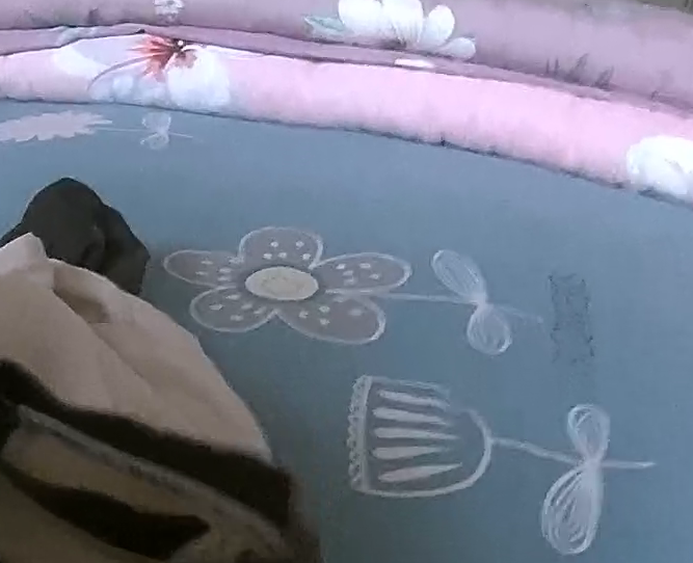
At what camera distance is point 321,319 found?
517 millimetres

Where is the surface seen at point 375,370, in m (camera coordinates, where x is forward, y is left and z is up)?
(0.469, -0.018, -0.054)

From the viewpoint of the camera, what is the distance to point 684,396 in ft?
1.604

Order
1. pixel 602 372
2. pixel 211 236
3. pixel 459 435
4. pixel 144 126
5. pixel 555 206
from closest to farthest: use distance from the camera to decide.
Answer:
pixel 459 435 < pixel 602 372 < pixel 211 236 < pixel 555 206 < pixel 144 126

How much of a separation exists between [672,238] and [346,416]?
0.480m

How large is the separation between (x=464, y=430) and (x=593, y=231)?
1.210 ft

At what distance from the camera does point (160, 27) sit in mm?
904

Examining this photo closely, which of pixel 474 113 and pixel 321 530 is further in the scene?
pixel 474 113

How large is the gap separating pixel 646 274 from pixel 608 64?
11.71 inches

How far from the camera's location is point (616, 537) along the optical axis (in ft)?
1.194

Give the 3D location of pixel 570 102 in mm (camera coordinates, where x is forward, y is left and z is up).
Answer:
(841, -252, 212)

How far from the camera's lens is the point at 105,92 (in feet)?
3.075

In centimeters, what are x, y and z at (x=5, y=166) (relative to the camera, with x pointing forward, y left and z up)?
(74.1, 34.3, 13.3)

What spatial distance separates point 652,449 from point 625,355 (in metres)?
0.101

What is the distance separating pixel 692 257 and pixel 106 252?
550 mm

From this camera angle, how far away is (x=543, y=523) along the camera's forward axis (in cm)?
36.7

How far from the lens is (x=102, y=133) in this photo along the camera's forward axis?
845 mm

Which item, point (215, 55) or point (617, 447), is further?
point (215, 55)

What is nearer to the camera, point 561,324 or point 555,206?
point 561,324

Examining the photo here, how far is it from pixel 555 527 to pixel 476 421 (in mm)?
86

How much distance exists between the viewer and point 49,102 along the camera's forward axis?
3.155ft

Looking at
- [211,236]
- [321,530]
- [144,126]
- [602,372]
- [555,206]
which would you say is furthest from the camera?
[144,126]

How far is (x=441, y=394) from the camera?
45.4 cm
